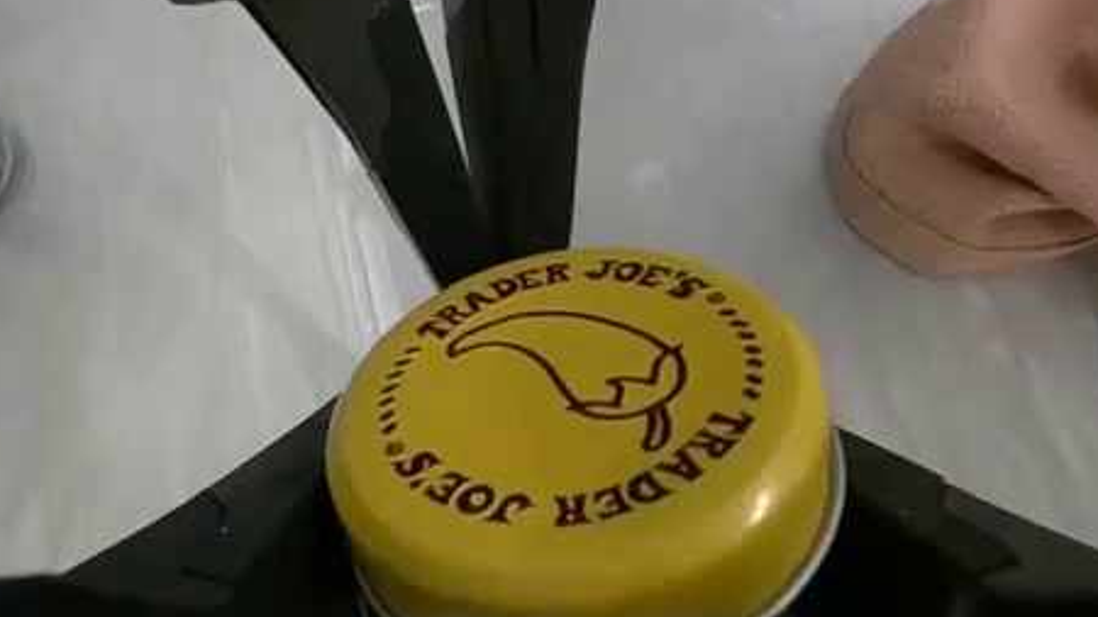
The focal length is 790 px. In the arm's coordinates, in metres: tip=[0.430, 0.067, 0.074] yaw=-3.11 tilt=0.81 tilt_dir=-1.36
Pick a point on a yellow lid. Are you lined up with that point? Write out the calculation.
Yellow lid: pixel (579, 445)
Spot straight below the gripper: (562, 419)
Gap right in the image ≈ 0.004 m
Gap up in the image ≈ -0.012 m
Image right, in the arm's axes = (cos(yaw), sin(yaw)) = (cos(-3.11), sin(-3.11)) = (-1.000, -0.032)
Image up, in the arm's axes = (-sin(yaw), cos(yaw)) = (0.032, -1.000)
Move = gap right * image right + gap up * image up = 0.004 * (-1.000, -0.032) + (-0.012) * (0.032, -1.000) = (-0.004, 0.012) m
Target = tip + move = (0.430, 0.067) + (-0.004, 0.012) = (0.426, 0.079) m
Distance to move = sqrt((-0.004)^2 + 0.012^2) = 0.013 m
Lined up (within 0.02 m)? 0.013 < 0.02, so yes
